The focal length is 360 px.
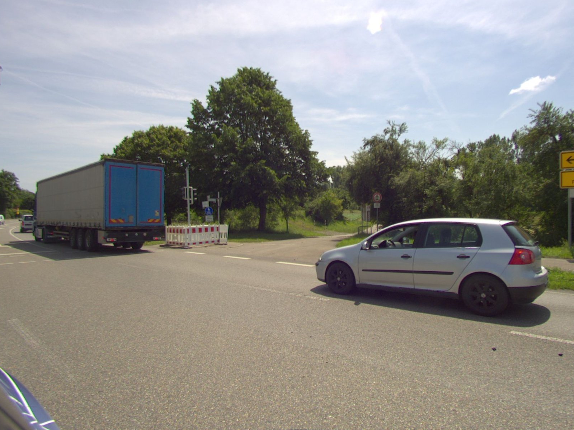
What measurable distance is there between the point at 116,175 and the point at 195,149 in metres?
14.5

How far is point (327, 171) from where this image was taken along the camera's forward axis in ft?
102

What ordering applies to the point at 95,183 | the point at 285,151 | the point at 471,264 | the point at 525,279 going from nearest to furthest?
1. the point at 525,279
2. the point at 471,264
3. the point at 95,183
4. the point at 285,151

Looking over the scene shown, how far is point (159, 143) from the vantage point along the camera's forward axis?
32360 mm

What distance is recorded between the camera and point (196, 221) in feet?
149

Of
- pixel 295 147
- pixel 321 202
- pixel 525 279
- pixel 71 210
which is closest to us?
pixel 525 279

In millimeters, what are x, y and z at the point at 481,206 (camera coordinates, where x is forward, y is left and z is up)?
(17033, -9480, 409)

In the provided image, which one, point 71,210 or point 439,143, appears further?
point 439,143

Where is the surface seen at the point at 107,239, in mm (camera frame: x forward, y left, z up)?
(15124, 7404, -976)

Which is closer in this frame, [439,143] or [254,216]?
[439,143]

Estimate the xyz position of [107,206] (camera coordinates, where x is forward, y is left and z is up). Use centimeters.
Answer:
(1489, 731, 33)

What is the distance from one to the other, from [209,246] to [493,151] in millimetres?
15976

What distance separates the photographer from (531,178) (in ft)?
51.5

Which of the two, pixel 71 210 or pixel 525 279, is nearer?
pixel 525 279

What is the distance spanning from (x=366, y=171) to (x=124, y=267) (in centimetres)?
1524

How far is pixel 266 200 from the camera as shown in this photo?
29.4 m

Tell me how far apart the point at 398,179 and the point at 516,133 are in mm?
6551

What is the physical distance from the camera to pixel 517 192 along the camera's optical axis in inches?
564

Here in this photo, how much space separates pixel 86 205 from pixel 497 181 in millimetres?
18848

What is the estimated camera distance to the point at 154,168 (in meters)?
15.7

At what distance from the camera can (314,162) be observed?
30575 millimetres

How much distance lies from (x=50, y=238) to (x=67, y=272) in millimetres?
13832

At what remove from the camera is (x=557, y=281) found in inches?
190
